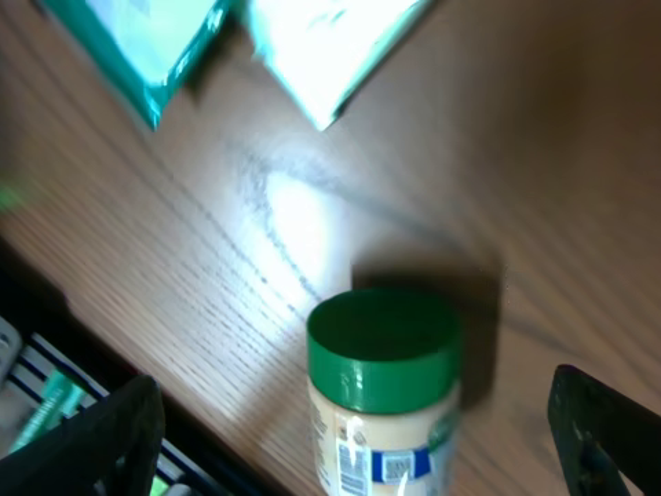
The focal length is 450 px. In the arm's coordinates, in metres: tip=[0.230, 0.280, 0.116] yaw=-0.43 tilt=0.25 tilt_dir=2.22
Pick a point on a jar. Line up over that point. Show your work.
Jar: at (383, 372)
Spot straight below the gripper: (406, 239)
Offset right in the picture: about -0.001 m
Offset up in the picture: about -0.034 m
Picture right, in the arm's axes = (cos(yaw), sin(yaw)) = (cos(-0.43), sin(-0.43)) = (0.909, -0.417)
Picture up, in the arm's axes = (-sin(yaw), cos(yaw)) = (0.417, 0.909)
Move = offset right * picture right + offset up * picture up = -0.001 * (0.909, -0.417) + (-0.034) * (0.417, 0.909) = (-0.015, -0.030) m
Goal = tip + move = (0.230, 0.280) + (-0.015, -0.030) = (0.215, 0.250) m
Distance to move = sqrt((-0.015)^2 + (-0.030)^2) = 0.034 m
Lined up before moving (within 0.02 m)? 0.034 >= 0.02, so no
